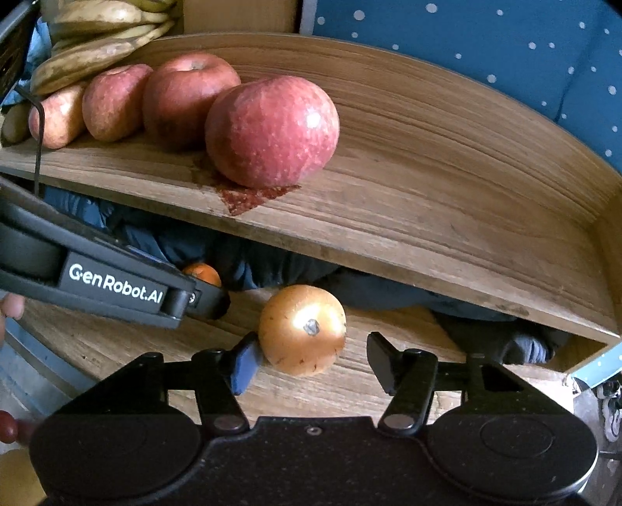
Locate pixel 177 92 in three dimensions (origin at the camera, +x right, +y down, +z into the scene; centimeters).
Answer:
(-7.7, -9.9, 12.9)

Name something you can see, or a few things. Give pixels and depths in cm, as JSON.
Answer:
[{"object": "larger orange fruit", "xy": [302, 329], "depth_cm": 13.9}]

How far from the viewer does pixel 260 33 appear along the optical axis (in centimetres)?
14.8

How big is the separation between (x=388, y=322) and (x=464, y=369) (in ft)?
0.335

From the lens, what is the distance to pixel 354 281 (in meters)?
0.171

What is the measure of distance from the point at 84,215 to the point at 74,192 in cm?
2.2

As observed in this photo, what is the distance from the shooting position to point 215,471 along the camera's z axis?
0.040 meters

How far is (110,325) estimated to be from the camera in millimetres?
161

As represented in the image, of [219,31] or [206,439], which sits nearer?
[206,439]

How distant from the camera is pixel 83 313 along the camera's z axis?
161mm

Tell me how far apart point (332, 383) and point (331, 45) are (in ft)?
0.687

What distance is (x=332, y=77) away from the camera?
0.531 ft

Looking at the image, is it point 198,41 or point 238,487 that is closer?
point 238,487

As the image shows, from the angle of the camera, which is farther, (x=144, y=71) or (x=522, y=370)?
(x=522, y=370)

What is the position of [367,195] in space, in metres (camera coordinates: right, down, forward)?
(0.030, -0.040, 0.155)

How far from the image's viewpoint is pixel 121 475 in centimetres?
3.3

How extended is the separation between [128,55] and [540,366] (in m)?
0.423

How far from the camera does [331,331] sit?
143 mm
